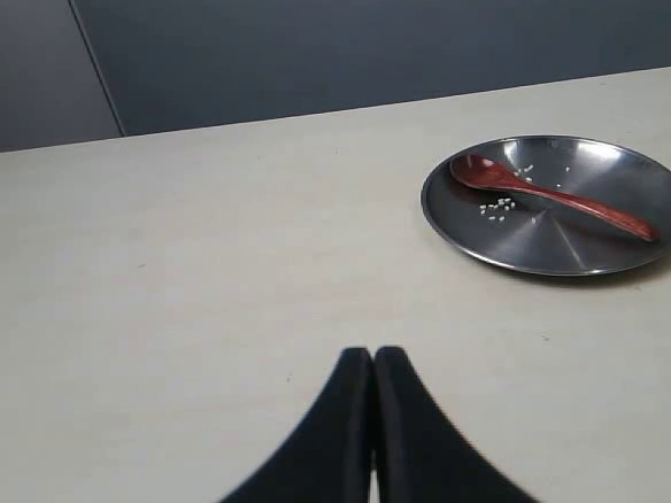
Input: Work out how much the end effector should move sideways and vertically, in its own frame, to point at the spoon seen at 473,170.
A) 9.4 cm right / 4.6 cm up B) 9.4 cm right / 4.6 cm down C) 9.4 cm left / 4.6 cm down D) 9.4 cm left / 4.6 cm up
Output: B)
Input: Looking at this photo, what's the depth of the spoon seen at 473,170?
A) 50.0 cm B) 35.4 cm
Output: A)
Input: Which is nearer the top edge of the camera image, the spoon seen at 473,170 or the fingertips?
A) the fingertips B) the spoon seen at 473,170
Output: B)
